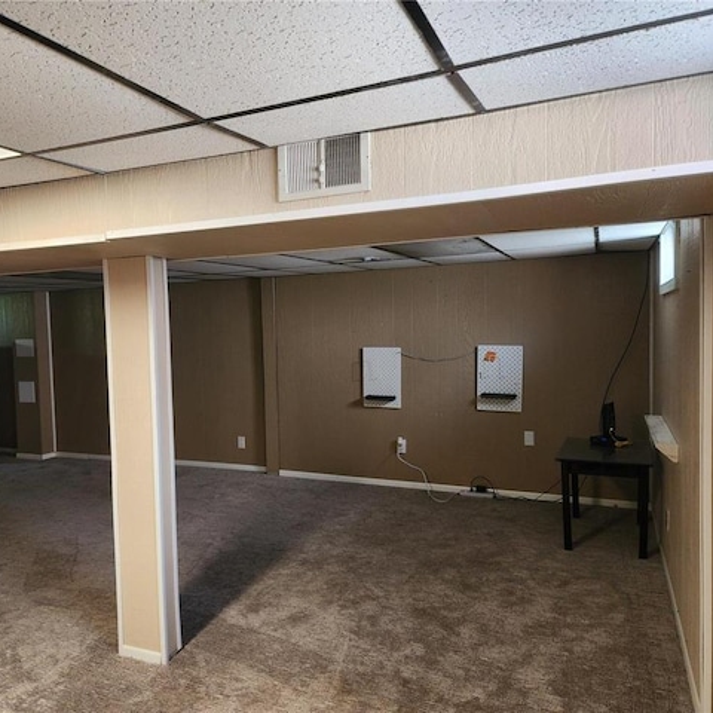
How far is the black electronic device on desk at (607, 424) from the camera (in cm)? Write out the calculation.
Edge pixels: (610, 400), (610, 449)
True size ≈ 36.1 cm
Size in the image = 449 − 400 = 49 px
Focal length ≈ 600 px
Depth = focal length × true size ÷ size in the image = 600 × 36.1 ÷ 49 = 442.0 cm
